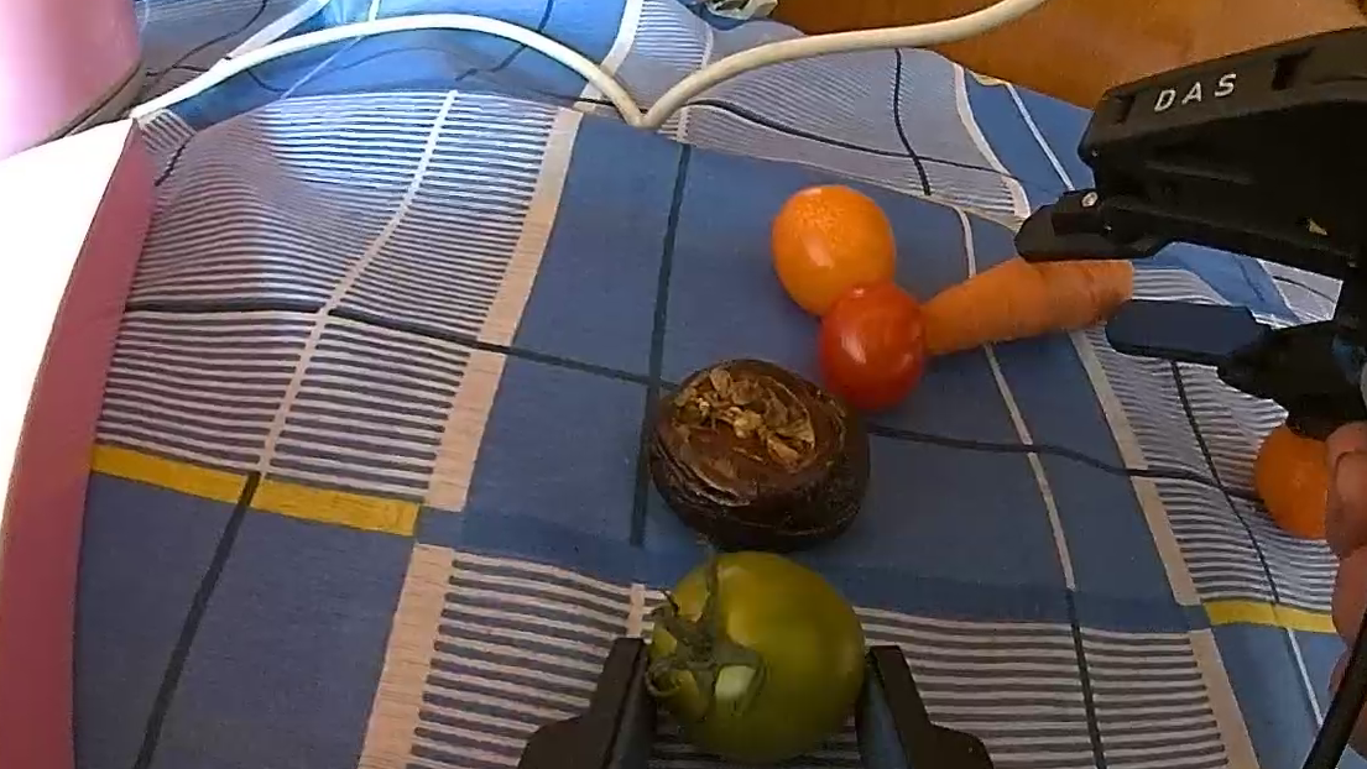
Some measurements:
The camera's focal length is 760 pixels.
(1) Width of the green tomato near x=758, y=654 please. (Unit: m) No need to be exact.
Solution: 0.03
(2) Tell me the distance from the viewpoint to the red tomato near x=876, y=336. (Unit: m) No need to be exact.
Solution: 0.17
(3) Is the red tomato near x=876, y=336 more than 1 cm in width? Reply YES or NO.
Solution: YES
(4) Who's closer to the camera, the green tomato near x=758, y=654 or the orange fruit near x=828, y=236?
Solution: green tomato
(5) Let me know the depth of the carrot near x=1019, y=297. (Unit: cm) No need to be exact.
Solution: 20
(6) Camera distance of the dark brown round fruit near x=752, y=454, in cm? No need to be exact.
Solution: 14
